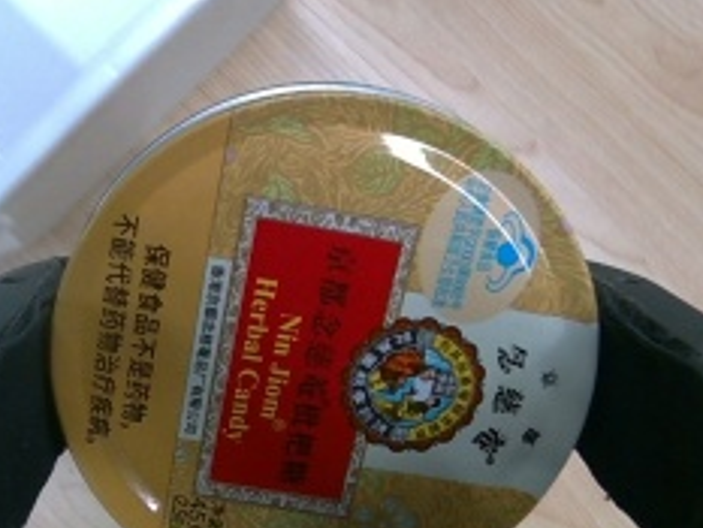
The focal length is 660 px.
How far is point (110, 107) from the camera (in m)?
0.125
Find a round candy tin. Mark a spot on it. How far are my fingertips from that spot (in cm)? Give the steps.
Where the fingertips would meet: at (310, 300), depth ≈ 11.2 cm
Round candy tin: at (324, 345), depth ≈ 7.9 cm
Forward = object depth - fingertip depth = 7.9 - 11.2 = -3.3 cm
Right of the fingertips ≈ -0.1 cm
Down from the fingertips ≈ 0.4 cm
Straight-line distance = √(forward² + right² + down²) = √((-3.3)² + (-0.1)² + 0.4²) = 3.3 cm
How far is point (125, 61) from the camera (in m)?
0.119
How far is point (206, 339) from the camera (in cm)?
7.9
